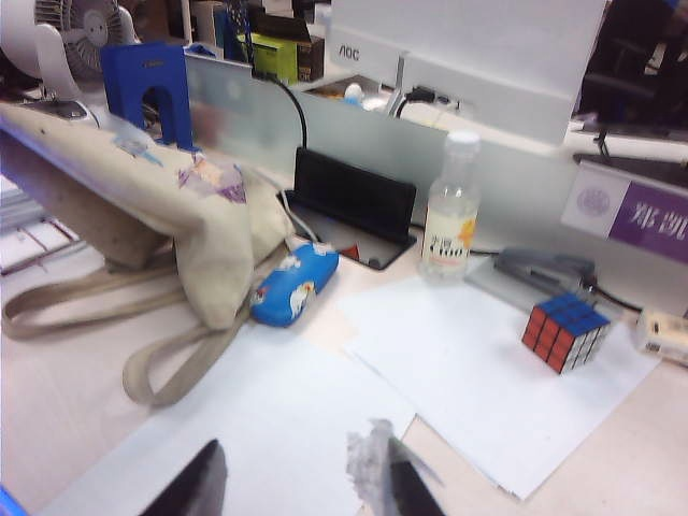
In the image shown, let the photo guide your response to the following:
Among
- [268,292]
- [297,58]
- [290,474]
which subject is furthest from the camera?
[297,58]

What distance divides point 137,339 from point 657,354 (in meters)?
0.592

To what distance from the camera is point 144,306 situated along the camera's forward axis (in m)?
0.588

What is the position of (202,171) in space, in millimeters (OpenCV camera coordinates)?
(-157, -90, 520)

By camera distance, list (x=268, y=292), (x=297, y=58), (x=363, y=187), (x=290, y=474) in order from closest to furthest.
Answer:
(x=290, y=474)
(x=268, y=292)
(x=363, y=187)
(x=297, y=58)

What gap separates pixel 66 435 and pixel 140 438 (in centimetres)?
6.7

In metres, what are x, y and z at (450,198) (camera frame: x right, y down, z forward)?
(0.122, -0.070, 0.592)

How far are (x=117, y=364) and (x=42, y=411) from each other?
0.077m

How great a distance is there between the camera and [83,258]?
64.7 centimetres

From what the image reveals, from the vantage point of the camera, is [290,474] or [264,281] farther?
[264,281]

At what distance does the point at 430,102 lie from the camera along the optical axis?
84.0 cm

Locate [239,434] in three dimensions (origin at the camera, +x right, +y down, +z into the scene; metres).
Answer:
(-0.103, 0.166, 0.457)

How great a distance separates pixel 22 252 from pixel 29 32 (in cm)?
49.0

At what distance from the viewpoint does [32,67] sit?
928mm

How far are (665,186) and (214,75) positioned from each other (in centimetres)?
74.8

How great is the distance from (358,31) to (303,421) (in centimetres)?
76.1

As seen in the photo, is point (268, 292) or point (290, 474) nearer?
point (290, 474)

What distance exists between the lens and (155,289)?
2.029 feet

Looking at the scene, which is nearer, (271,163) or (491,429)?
(491,429)

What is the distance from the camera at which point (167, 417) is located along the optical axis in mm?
468

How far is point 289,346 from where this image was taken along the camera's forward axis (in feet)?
1.810

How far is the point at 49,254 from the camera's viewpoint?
637 millimetres

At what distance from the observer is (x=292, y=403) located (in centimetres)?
48.7
